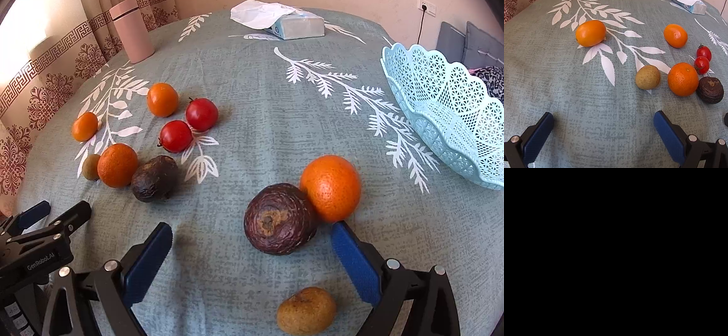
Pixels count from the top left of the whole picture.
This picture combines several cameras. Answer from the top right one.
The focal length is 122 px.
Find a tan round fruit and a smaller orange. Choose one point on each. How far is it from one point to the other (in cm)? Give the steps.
Tan round fruit: pixel (648, 77), depth ≈ 11.7 cm
Smaller orange: pixel (675, 35), depth ≈ 15.5 cm
Gap across the image ≈ 9.2 cm
Depth gap = 15.5 - 11.7 = 3.8 cm
Distance = sqrt(gap across the image^2 + depth gap^2) = sqrt(9.2^2 + 3.8^2) = 10.0 cm
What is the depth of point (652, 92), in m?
0.13
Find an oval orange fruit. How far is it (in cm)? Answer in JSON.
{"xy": [590, 33], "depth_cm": 15.1}
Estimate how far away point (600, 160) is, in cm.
8.8
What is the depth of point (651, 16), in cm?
23.1
